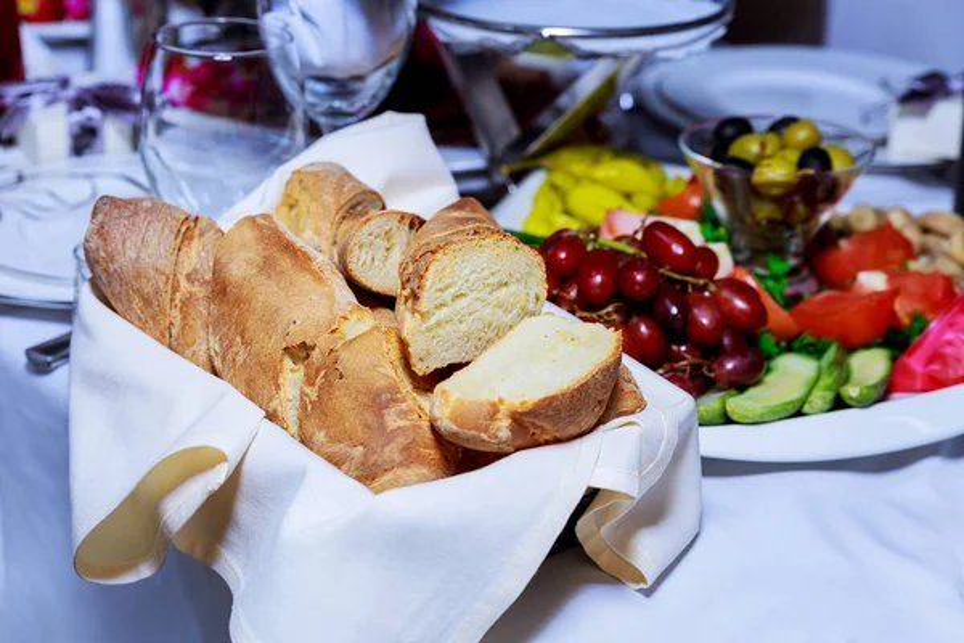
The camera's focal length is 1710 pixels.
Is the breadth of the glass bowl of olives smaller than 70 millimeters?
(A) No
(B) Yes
(A) No
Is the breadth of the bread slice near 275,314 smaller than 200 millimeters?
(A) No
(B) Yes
(B) Yes
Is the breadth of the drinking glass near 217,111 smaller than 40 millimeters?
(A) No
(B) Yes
(A) No
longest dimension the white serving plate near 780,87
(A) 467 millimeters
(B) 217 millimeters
(B) 217 millimeters
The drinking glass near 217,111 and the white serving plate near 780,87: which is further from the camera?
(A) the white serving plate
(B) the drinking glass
(A) the white serving plate
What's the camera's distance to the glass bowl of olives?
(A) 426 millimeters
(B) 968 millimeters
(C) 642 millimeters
(B) 968 millimeters
